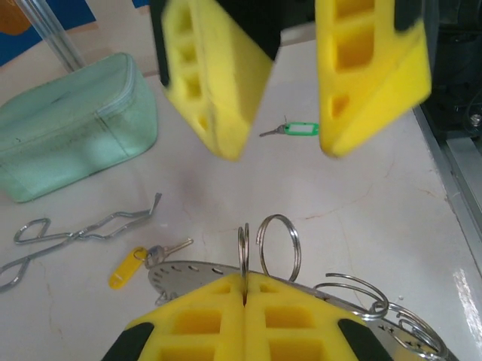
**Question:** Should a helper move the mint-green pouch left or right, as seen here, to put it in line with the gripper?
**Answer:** right

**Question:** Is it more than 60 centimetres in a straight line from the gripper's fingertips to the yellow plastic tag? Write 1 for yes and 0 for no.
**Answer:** 0

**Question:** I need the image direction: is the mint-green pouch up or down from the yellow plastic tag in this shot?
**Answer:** up

